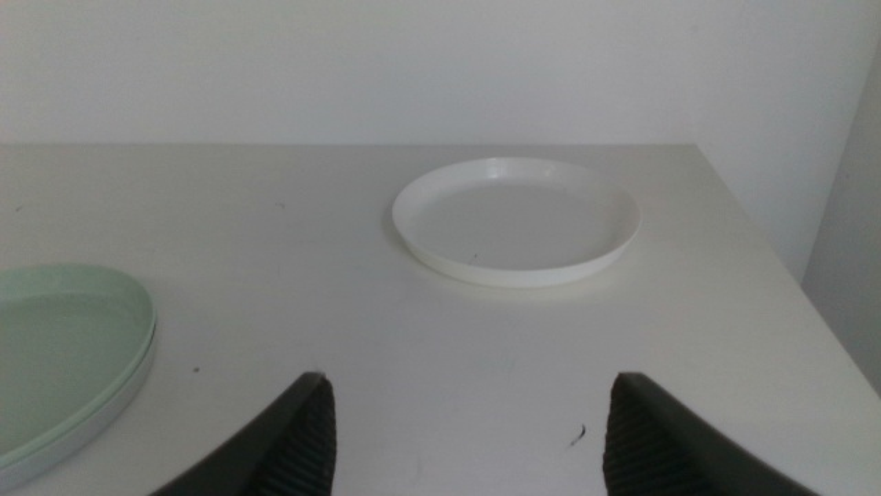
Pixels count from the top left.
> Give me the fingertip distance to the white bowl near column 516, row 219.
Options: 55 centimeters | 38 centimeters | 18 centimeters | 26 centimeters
38 centimeters
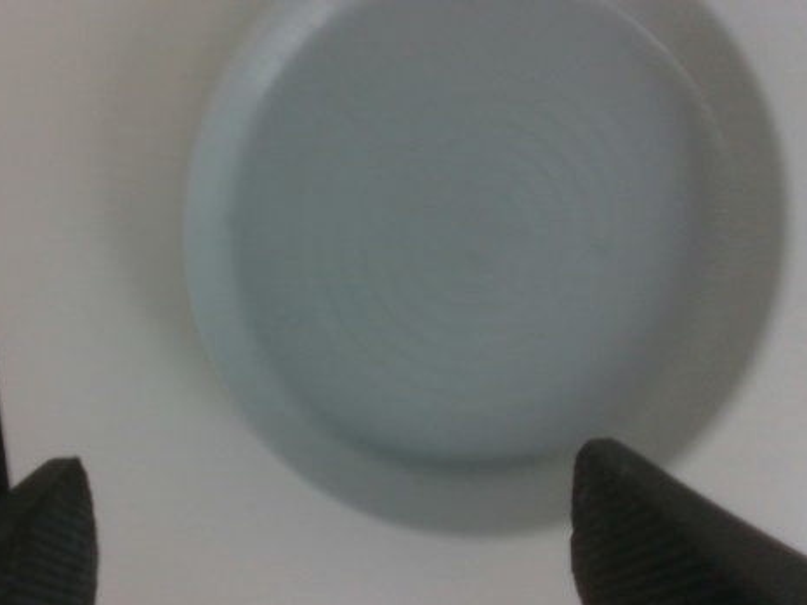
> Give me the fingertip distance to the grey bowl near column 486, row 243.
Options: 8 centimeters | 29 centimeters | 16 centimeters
16 centimeters
